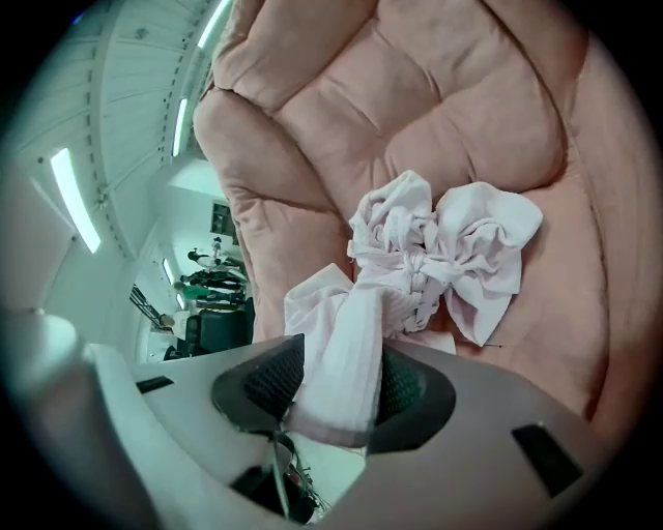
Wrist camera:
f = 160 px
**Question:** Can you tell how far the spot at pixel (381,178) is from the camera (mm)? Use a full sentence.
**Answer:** Measured from the camera, the spot at pixel (381,178) is 220 mm away.

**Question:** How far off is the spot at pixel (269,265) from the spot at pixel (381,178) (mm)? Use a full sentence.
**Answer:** Going straight from the spot at pixel (381,178) to the spot at pixel (269,265) covers 235 mm.

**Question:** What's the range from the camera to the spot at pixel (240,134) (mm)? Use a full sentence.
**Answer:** From where the picture was taken, the spot at pixel (240,134) is about 216 mm away.

